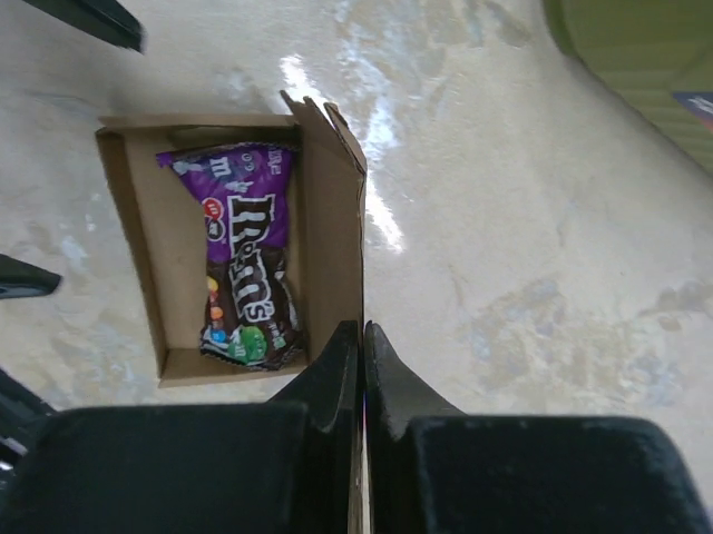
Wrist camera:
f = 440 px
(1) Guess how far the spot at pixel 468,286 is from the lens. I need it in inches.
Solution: 11.3 inches
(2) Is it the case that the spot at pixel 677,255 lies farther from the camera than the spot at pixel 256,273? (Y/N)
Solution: Y
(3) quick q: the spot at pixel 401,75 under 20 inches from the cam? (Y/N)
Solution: Y
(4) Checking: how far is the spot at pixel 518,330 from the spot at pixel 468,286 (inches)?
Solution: 2.3 inches
